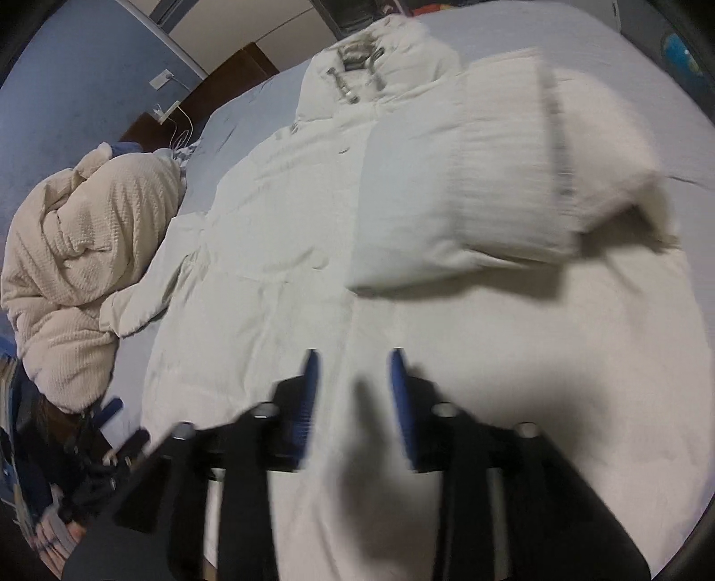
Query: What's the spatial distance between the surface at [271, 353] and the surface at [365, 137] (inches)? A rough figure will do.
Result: About 10 in
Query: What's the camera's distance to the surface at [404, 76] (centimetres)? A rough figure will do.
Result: About 25 cm
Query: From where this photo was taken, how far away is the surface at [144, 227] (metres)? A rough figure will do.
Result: About 0.56 m
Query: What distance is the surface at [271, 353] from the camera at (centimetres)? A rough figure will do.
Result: About 23 cm
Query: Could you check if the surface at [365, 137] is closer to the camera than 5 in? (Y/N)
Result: N
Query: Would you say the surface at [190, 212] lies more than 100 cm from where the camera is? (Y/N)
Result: N
